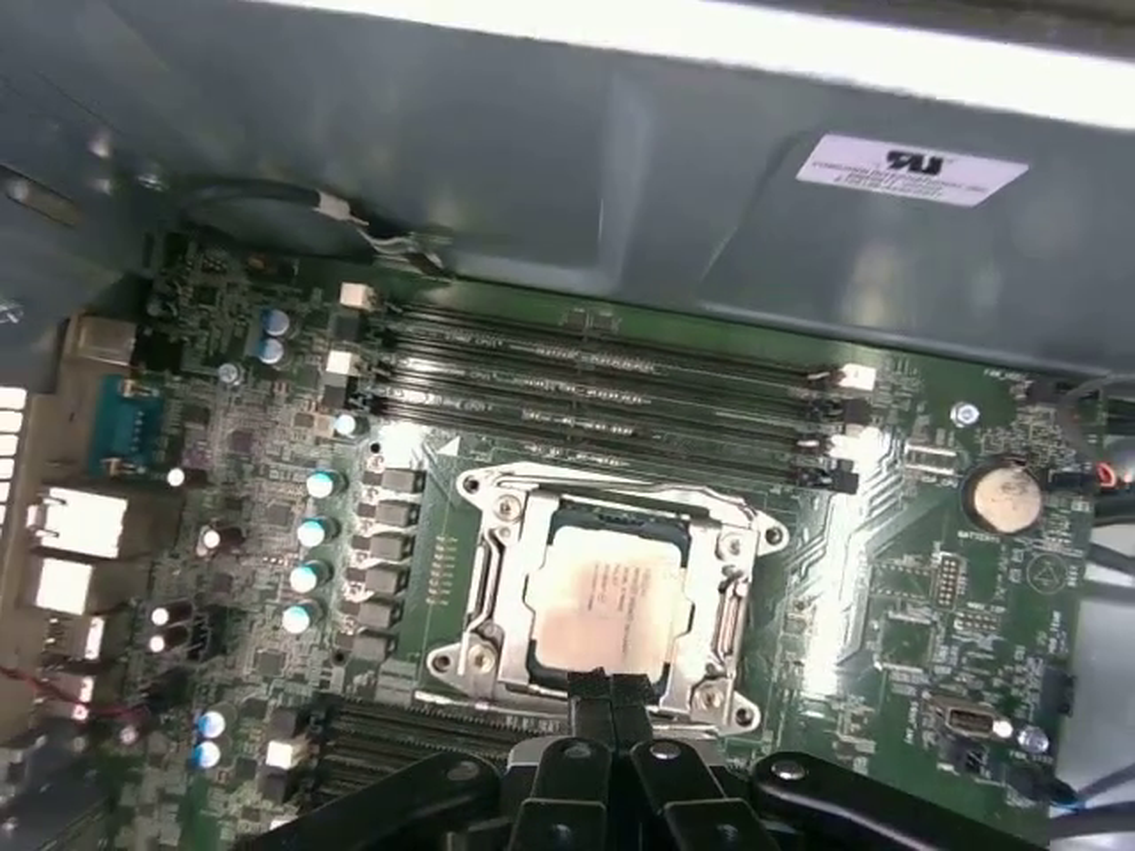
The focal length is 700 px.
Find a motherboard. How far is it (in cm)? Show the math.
Location: (419, 495)
Edges: (36, 529), (1071, 640)
Size in the image = √((1071 − 36)² + (640 − 529)²) = 1041 px
Physical size ≈ 30.6 cm
Distance = focal length × physical size / size in the image = 700 × 30.6 / 1041 = 20.6 cm
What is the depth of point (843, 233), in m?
0.139
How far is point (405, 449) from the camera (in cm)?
22.1
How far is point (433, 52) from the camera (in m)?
0.101
